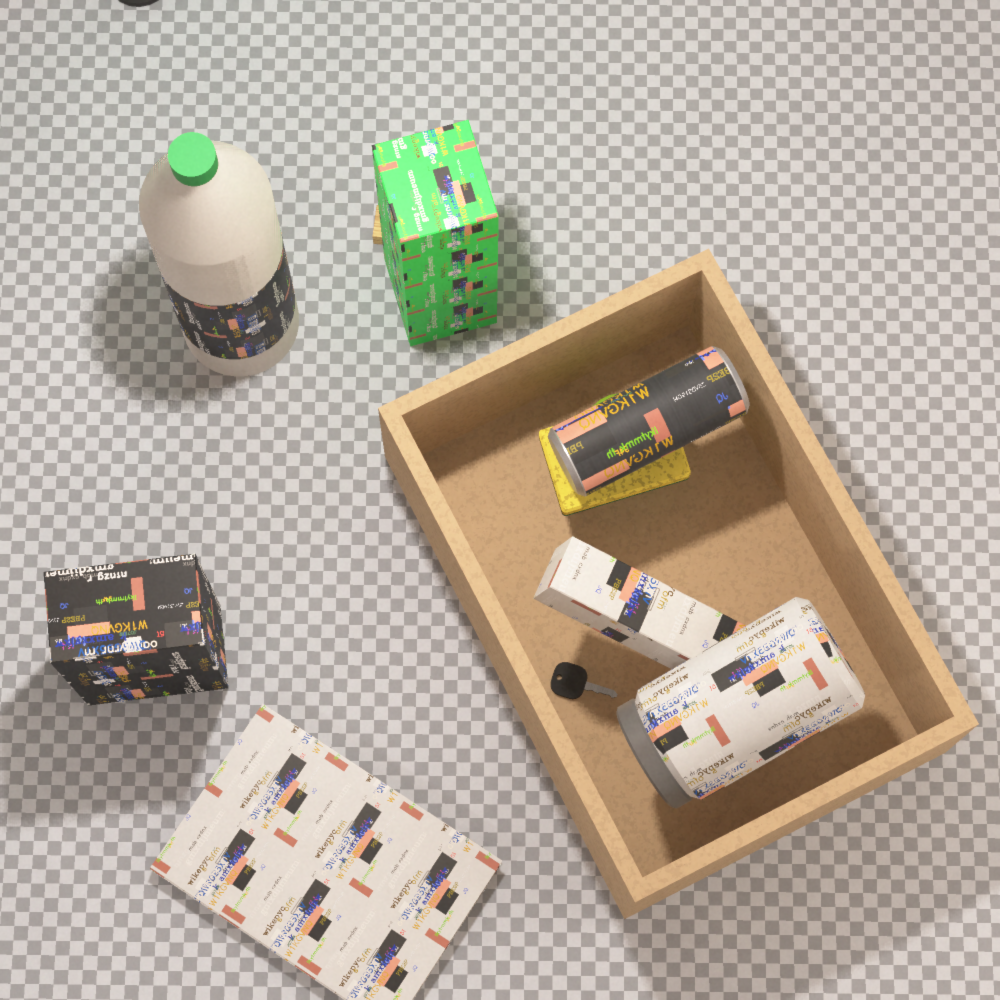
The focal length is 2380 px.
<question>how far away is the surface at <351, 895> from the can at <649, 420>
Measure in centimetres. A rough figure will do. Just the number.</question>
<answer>39</answer>
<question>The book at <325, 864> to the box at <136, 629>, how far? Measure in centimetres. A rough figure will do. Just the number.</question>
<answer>23</answer>
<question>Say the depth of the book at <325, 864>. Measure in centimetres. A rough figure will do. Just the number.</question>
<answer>167</answer>
